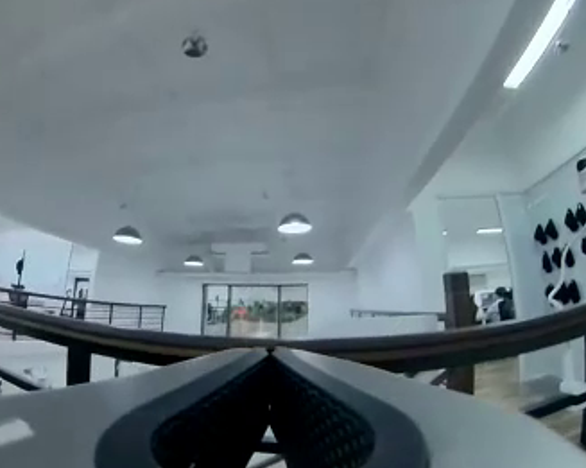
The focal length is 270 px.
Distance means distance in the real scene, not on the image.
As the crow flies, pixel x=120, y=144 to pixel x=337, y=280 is 5.02 meters.
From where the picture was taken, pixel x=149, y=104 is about 2.93 meters away.
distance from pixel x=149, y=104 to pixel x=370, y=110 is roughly 2.86 meters
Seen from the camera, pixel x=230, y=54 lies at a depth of 2.41 meters.
